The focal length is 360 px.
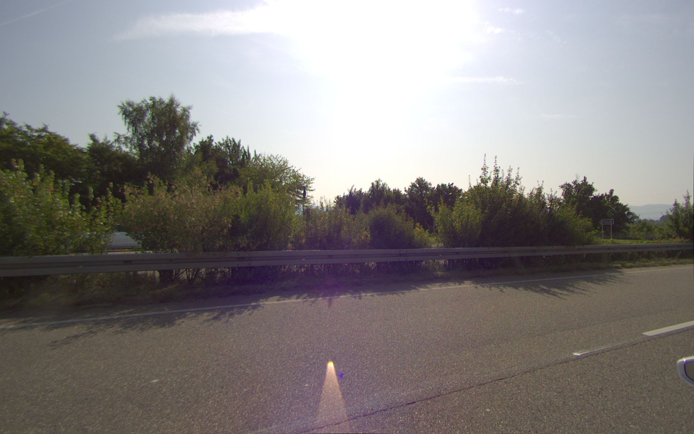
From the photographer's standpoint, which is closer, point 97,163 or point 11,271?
point 11,271

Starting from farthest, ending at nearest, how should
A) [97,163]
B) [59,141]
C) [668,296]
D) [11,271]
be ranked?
[97,163], [59,141], [668,296], [11,271]

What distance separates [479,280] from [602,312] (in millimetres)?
3075

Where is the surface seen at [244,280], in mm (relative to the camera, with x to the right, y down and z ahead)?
(-2221, 1236, 7534)

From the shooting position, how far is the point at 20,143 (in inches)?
789

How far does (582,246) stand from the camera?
1326 centimetres

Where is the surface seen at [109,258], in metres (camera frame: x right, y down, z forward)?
(-4.15, 0.65, 6.15)

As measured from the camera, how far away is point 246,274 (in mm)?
7308

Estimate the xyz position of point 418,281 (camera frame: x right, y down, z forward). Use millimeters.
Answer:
(1638, 1432, 8538)

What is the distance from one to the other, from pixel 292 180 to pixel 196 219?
3080cm

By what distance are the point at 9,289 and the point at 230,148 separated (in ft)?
124

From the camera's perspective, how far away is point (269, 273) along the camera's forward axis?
306 inches

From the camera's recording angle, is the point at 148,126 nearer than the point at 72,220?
No

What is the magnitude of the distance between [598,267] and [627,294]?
497 centimetres

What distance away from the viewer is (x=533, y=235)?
11495 mm

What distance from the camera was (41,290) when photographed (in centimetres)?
612

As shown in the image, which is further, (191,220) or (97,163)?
(97,163)

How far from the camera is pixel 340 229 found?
29.0ft

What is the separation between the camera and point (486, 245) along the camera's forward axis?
35.1 feet

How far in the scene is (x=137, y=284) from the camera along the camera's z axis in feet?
21.7

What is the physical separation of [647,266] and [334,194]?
56746mm

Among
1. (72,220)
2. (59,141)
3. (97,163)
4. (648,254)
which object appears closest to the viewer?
(72,220)

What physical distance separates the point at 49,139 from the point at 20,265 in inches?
805
